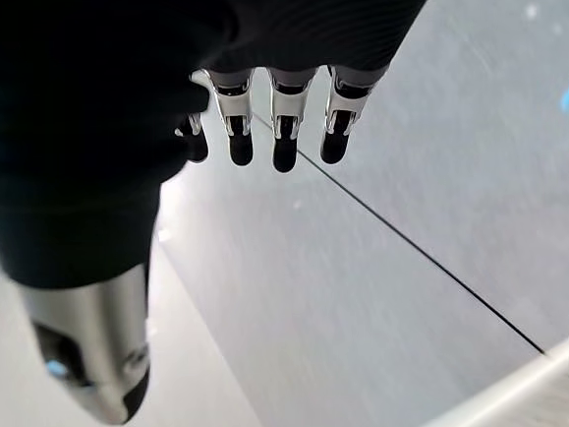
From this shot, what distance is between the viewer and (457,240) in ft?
1.894

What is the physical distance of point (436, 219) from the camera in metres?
0.599

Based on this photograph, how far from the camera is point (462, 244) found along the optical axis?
572 mm

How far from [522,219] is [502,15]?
317 millimetres

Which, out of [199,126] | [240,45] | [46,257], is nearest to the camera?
[46,257]

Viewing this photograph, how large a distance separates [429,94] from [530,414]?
57.2cm

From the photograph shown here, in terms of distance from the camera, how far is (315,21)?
80 millimetres

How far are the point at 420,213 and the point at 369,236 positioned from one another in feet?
0.399

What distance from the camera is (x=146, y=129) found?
0.065m

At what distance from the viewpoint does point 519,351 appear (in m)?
0.514

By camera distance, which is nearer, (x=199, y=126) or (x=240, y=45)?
(x=240, y=45)

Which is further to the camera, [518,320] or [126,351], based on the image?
[518,320]

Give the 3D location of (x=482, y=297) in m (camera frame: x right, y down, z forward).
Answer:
(0.349, 0.150, 0.554)

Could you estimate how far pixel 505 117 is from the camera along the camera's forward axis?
511mm

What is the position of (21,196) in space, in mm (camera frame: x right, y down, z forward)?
(-43, -3, 48)

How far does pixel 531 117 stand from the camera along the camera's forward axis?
48.7 cm

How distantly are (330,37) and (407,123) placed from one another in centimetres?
59.4

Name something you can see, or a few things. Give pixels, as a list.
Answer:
- grey wall (441,204)
